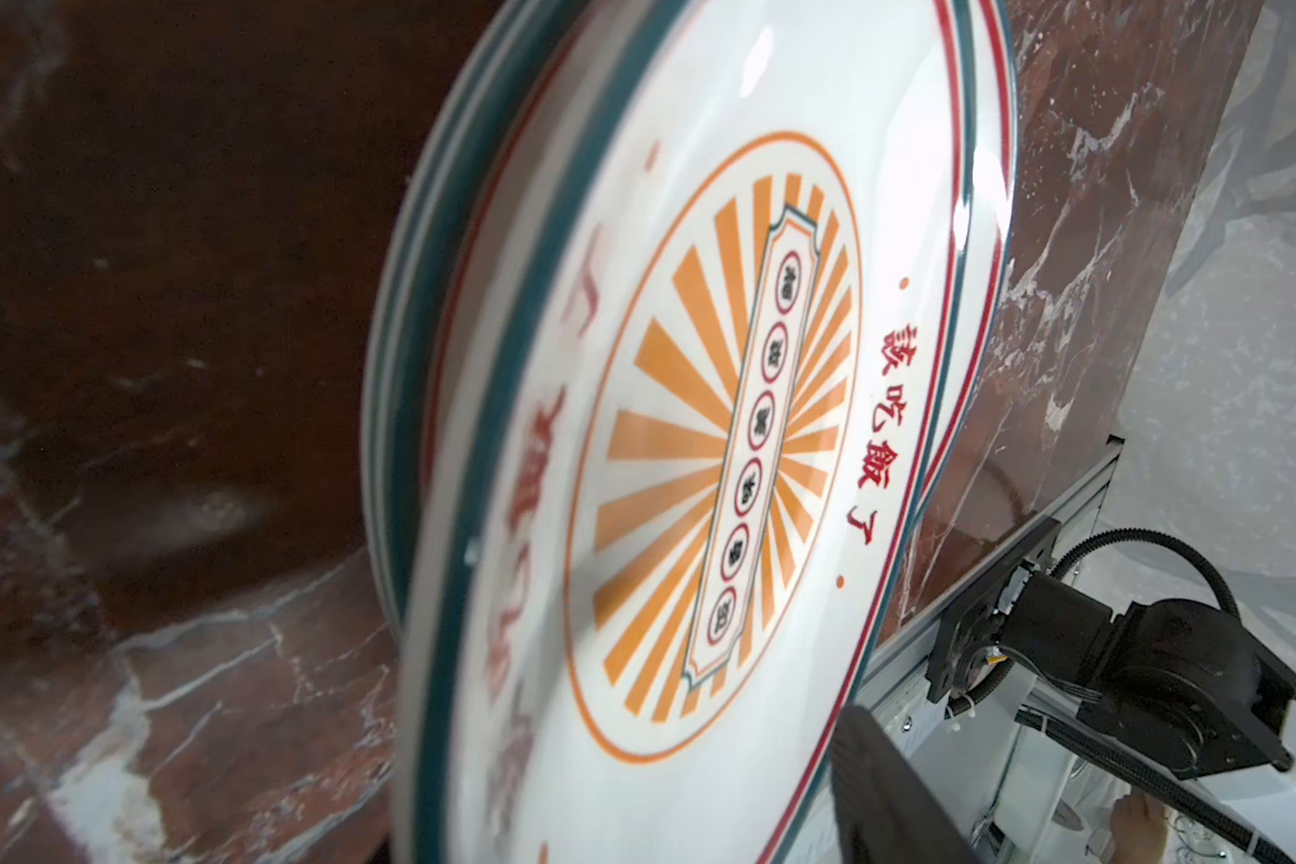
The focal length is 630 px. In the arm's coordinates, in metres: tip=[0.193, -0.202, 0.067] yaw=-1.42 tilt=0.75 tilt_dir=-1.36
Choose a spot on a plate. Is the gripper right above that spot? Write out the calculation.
Plate: at (718, 319)
Where the gripper would land: (592, 666)
Error right in the image: about 0.038 m
Error up in the image: about 0.048 m
Image right, in the arm's axes = (cos(yaw), sin(yaw)) = (cos(-1.42), sin(-1.42)) = (0.150, -0.989)
Image up, in the arm's axes = (-sin(yaw), cos(yaw)) = (0.989, 0.150)
Move = error right * image right + error up * image up = 0.038 * (0.150, -0.989) + 0.048 * (0.989, 0.150) = (0.053, -0.030) m
New position = tip + move = (0.193, -0.202) + (0.053, -0.030) = (0.246, -0.232) m
Distance to move = sqrt(0.053^2 + (-0.030)^2) = 0.061 m
Lined up (within 0.02 m)? 0.061 >= 0.02, so no
